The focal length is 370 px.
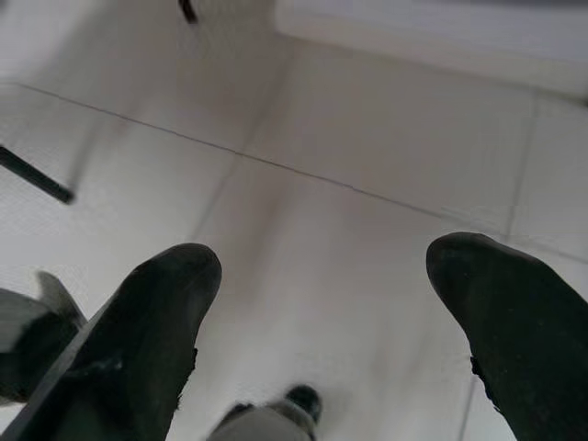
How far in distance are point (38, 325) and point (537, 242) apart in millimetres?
768

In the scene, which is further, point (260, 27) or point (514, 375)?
point (260, 27)

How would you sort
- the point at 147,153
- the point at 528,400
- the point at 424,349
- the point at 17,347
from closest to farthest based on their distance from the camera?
the point at 528,400
the point at 17,347
the point at 424,349
the point at 147,153

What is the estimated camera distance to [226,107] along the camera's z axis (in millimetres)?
896

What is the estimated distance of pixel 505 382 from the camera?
7.2cm

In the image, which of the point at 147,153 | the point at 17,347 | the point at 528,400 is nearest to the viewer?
the point at 528,400

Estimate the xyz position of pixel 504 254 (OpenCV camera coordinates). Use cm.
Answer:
(4.6, 0.9, 8.0)

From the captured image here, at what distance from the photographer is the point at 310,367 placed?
619 mm

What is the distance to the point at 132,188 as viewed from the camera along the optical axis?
814 millimetres

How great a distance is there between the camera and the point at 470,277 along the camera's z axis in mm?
83

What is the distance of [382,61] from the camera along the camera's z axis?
952mm

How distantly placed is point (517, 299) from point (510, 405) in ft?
0.07

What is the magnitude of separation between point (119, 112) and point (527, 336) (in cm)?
99.9

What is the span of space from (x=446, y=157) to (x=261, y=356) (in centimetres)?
58.1

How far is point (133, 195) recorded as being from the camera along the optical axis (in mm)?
807

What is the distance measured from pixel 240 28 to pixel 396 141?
54.4 cm

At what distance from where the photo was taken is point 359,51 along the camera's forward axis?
95.9 centimetres

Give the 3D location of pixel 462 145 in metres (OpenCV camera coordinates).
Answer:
(0.385, -0.160, 0.843)

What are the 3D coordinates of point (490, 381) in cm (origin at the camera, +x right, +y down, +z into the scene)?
(4.2, 3.5, 7.8)

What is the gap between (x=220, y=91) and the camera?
919mm

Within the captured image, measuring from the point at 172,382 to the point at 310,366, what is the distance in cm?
58.9

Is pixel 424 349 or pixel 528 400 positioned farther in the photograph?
pixel 424 349
